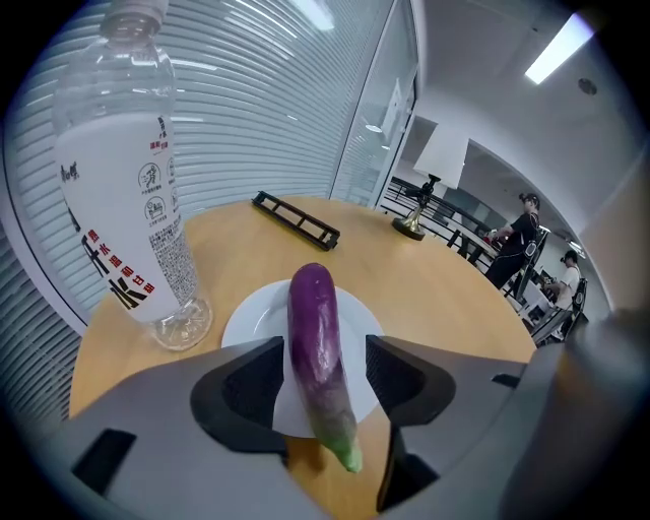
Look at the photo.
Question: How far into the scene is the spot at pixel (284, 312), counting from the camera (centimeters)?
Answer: 15.3cm

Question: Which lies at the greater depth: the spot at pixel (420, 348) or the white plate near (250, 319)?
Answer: The white plate near (250, 319)

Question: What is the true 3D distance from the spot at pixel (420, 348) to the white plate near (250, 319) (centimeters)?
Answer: 13.9cm

